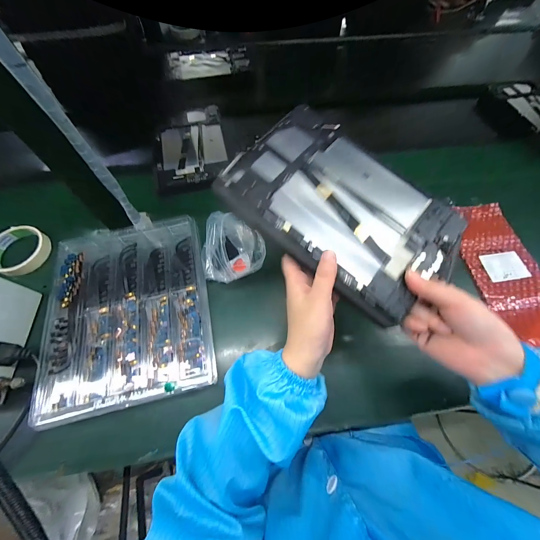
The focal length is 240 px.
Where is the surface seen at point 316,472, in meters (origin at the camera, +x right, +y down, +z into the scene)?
(0.061, 0.262, 0.313)

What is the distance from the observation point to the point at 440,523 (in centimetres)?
20.7

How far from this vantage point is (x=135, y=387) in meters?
0.31

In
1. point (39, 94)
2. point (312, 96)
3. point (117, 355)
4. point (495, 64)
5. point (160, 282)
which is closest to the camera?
point (39, 94)

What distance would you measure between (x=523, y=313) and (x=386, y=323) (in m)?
0.32

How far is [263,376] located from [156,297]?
221 millimetres

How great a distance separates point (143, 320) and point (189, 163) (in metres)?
0.33

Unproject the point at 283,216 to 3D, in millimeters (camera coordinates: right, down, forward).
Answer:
(15, -57, 260)

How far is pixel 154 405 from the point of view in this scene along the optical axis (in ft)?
1.15

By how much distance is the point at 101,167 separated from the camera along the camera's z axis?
33.4 cm

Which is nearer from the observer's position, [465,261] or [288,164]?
[288,164]

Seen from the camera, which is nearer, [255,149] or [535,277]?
[255,149]

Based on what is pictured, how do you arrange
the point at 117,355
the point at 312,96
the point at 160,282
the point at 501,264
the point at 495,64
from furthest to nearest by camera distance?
the point at 495,64 > the point at 312,96 > the point at 501,264 > the point at 160,282 > the point at 117,355

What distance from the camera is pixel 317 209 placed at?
26.6cm

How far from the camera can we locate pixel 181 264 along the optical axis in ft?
1.29

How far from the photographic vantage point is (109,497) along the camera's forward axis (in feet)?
1.97

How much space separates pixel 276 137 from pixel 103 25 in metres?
0.75

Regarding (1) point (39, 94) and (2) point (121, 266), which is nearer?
(1) point (39, 94)

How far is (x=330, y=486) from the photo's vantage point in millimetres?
286

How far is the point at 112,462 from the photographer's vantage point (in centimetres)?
30.9

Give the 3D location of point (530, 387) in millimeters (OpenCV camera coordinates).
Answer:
(206, 93, 191)

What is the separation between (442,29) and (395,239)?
4.007ft

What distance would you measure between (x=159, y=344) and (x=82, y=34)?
826mm
